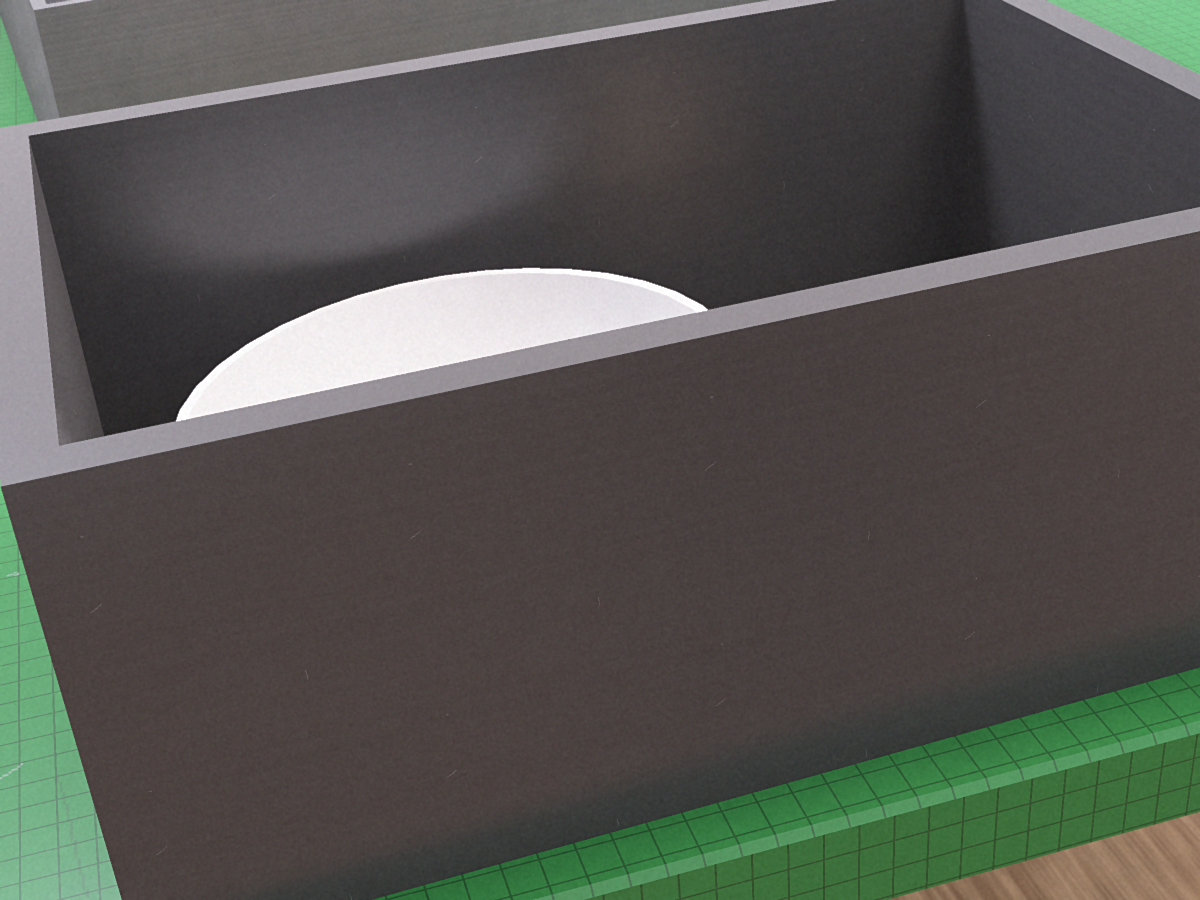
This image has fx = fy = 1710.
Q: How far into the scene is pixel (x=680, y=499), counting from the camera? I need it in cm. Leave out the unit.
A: 35.0
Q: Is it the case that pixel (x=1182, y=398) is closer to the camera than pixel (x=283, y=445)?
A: no
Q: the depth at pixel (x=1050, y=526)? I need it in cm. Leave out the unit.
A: 38.5
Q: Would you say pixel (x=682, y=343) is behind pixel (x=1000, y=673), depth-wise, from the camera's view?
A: no
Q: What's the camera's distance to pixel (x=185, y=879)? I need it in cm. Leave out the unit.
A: 35.7
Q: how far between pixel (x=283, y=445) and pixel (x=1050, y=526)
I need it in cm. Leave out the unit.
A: 17.5
